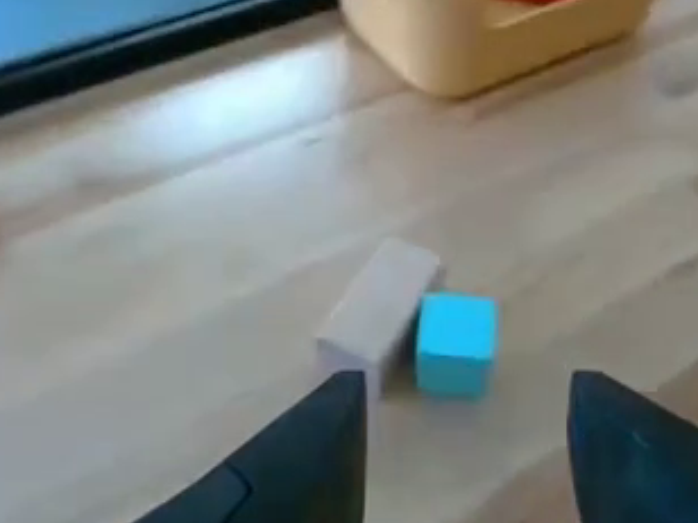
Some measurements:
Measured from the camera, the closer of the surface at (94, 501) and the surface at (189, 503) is the surface at (189, 503).
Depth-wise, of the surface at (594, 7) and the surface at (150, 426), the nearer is the surface at (150, 426).
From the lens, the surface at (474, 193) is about 0.381 m away.
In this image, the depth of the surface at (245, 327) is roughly 0.333 m.
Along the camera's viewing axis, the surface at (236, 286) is 0.348 m out.
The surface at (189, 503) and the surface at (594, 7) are 0.419 m apart.
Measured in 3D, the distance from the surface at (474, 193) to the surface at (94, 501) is 0.227 m.
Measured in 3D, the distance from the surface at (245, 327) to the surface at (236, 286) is 0.024 m.
